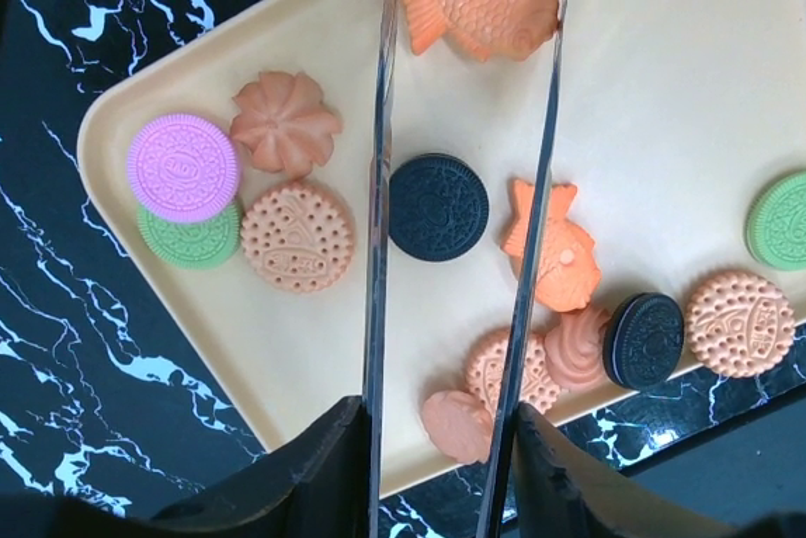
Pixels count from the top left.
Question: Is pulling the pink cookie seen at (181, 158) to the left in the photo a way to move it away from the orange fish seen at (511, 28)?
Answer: yes

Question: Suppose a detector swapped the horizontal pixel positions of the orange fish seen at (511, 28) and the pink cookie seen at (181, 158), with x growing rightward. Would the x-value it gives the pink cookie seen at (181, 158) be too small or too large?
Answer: too large

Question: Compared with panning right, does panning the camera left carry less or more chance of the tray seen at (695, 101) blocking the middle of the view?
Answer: less

